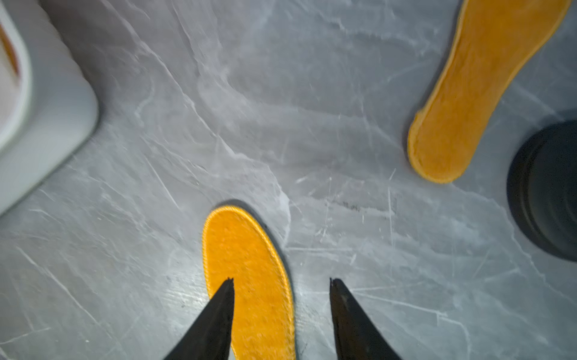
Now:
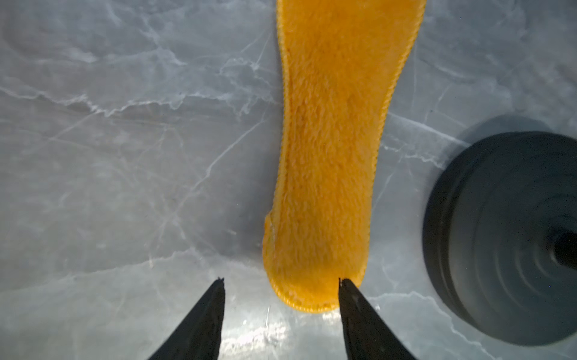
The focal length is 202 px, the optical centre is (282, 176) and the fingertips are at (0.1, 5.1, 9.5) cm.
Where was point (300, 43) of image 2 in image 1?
[473, 22]
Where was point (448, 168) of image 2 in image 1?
[543, 130]
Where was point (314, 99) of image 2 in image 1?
[473, 53]
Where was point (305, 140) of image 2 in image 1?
[459, 75]
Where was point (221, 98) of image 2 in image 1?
[410, 42]
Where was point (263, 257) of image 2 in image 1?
[408, 133]
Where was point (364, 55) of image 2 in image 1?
[511, 38]
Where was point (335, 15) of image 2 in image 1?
[500, 13]
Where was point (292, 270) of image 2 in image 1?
[424, 145]
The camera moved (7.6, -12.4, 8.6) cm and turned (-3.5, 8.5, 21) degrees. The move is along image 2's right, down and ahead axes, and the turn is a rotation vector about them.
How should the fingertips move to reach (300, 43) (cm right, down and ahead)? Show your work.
Same point in image 1: (473, 22)
Lens distortion: small, but non-square pixels can throw off triangulation
Depth by eye ≈ 10.7 cm
Right of the camera ≈ 0.9 cm
Down from the camera ≈ -6.6 cm
From the fingertips = (right, down, depth) − fingertips = (0.9, -6.6, 10.7) − (0.1, 5.1, 9.5) = (0.8, -11.7, 1.2) cm
Between the fingers? no
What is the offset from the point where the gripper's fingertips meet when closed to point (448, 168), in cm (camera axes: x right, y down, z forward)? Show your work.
Same point in image 1: (543, 130)
Lens distortion: small
Without the rotation = (543, 130) rotated by (3.5, -8.5, -21) degrees = (452, 50)
Shift in y = 50 − 168 = -118 px
Pixels from centre = 50 − 176 = -126 px
Depth = (focal length × move down − pixels from centre × move ahead) / shift = (202 × (-12.4) − (-126) × 8.6) / (-118) = (-2504.8 − (-1083.6)) / (-118) = -1421.2 / (-118) = 12.0 cm
Right of the camera = (x − centre x) × depth / focal length = (448 − 282) × 12.0 / 202 = 9.9 cm
Down from the camera = (y − centre y) × depth / focal length = (168 − 176) × 12.0 / 202 = -0.5 cm
From the fingertips = (right, down, depth) − fingertips = (9.9, -0.5, 12.0) − (0.1, 5.1, 9.5) = (9.8, -5.6, 2.5) cm
Between the fingers? no
